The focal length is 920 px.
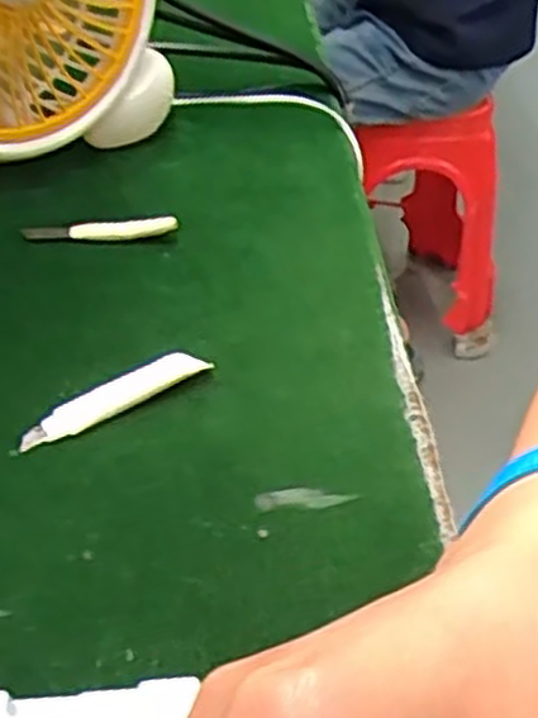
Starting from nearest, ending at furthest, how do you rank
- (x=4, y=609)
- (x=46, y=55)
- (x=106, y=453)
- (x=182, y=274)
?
1. (x=4, y=609)
2. (x=106, y=453)
3. (x=182, y=274)
4. (x=46, y=55)

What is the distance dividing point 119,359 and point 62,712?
0.626 ft

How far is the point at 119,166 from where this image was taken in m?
0.606

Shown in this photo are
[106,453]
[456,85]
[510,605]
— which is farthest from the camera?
[456,85]

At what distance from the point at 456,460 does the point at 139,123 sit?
47.13 inches

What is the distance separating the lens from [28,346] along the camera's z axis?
1.502ft

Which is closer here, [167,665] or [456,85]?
[167,665]

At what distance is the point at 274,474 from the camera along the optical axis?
38.8 cm

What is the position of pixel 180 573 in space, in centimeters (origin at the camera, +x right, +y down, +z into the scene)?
(-3.4, 8.2, 34.9)

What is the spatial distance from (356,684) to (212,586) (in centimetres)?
18.3

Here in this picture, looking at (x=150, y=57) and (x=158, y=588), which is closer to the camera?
(x=158, y=588)

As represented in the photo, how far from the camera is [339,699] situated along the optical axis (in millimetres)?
164

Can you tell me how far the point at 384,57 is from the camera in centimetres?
136.8

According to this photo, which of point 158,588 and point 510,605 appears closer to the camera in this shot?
point 510,605

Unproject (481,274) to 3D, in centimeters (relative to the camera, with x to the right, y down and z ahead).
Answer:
(35.3, -14.0, 152.6)

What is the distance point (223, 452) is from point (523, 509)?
0.589 ft

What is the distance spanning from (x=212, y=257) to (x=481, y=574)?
1.114 feet

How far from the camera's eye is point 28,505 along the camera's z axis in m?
0.378

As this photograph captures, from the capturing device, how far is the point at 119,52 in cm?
59.4

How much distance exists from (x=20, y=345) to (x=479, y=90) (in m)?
1.106

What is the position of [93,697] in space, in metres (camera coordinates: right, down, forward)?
(-0.058, 0.112, 0.300)

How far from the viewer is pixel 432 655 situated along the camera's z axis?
0.176 m

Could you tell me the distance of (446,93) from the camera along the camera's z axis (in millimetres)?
1368
